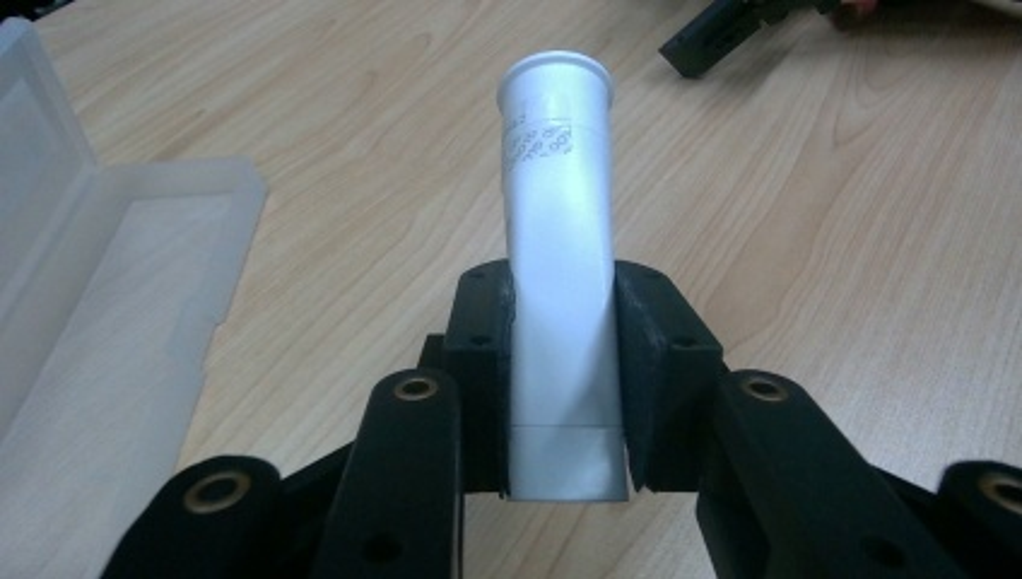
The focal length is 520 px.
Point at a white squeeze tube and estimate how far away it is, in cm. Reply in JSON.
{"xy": [565, 452], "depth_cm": 8.6}
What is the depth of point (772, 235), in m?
0.205
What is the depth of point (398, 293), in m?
0.203
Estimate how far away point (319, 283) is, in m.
0.209
